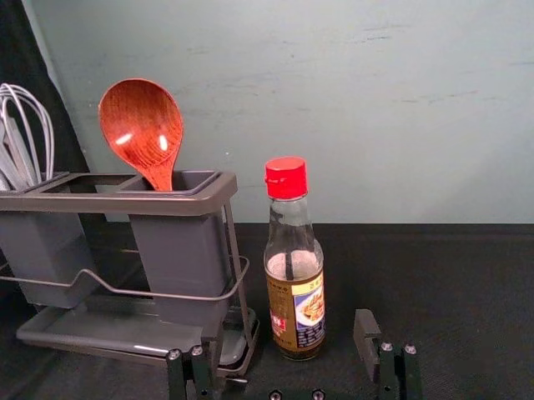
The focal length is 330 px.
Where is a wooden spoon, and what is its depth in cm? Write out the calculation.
Location: (143, 125)
Endpoints: (107, 91), (177, 156)
Size in pixels = √((177 - 107)² + (156 - 91)²) = 96 px
Physical size ≈ 6.9 cm
Distance = focal length × physical size / size in pixels = 330 × 6.9 / 96 = 23.7 cm
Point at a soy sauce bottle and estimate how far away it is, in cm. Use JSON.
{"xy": [296, 311], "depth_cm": 26.0}
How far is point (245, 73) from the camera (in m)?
0.741
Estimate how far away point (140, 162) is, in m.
0.257
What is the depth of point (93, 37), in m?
0.774
